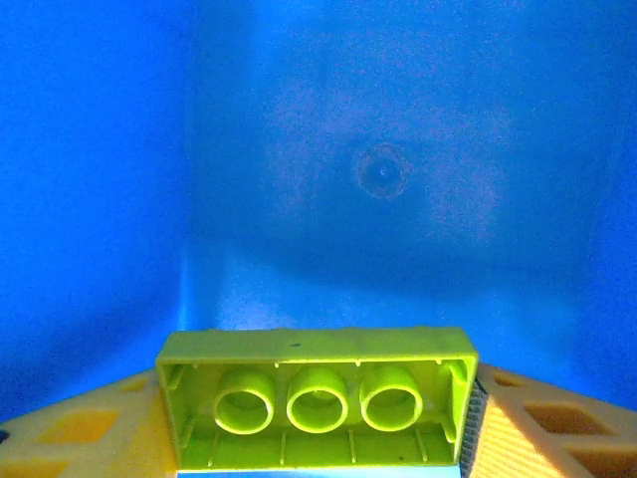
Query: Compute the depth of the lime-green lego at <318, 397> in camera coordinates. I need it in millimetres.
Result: The lime-green lego at <318, 397> sits about 85 millimetres away.
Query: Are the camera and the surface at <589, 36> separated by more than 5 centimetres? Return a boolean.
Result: True
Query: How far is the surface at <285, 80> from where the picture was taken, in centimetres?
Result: Depth: 11.8 centimetres.
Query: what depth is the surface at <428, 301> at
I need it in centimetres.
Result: Around 12.3 centimetres.
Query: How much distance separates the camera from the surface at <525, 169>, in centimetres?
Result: Roughly 11.2 centimetres.
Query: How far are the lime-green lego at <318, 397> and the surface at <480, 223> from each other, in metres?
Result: My estimate is 0.070 metres.
